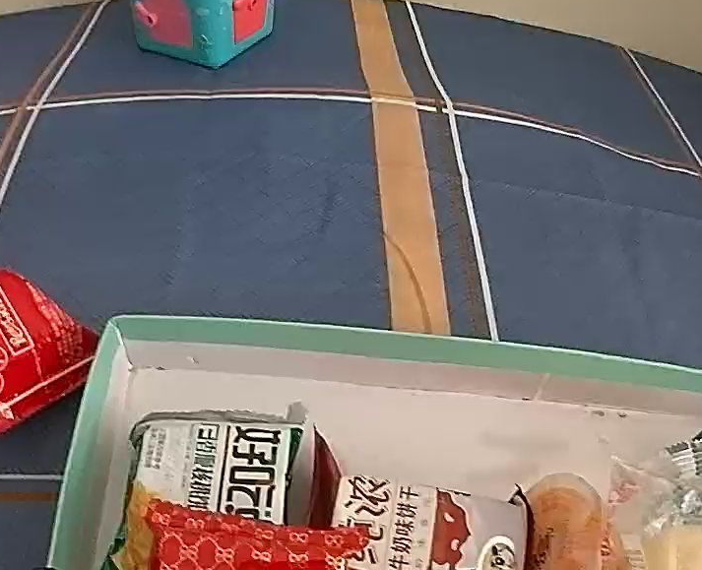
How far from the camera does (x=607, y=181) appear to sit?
0.340 meters

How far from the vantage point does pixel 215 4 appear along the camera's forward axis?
0.327m

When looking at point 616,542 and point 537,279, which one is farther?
point 537,279

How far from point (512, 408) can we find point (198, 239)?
0.152 m

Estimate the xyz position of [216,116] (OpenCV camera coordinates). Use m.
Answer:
(-0.071, -0.096, 0.322)

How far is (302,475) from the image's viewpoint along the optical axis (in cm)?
17.6

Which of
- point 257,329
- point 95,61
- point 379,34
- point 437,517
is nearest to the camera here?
point 437,517

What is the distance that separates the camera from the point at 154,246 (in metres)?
0.259

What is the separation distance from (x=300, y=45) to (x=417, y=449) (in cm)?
28.8

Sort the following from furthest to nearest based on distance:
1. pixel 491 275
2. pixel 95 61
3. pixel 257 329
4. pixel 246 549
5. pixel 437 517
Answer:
pixel 95 61, pixel 491 275, pixel 257 329, pixel 437 517, pixel 246 549

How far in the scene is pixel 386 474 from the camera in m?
0.207

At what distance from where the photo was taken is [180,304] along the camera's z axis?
0.795 feet

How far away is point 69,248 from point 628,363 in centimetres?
24.3

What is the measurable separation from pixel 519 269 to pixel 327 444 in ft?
0.461

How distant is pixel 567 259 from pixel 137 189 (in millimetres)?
214

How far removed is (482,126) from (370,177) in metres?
0.090

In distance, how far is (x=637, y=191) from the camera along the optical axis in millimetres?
341

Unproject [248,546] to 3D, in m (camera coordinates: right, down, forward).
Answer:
(-0.026, 0.068, 0.144)

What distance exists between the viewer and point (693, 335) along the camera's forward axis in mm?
279

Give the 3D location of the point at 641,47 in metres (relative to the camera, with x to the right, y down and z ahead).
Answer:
(0.273, -0.230, 0.487)

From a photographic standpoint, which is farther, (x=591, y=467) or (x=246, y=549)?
(x=591, y=467)

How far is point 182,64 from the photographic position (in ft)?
1.181

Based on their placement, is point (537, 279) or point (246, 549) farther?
point (537, 279)
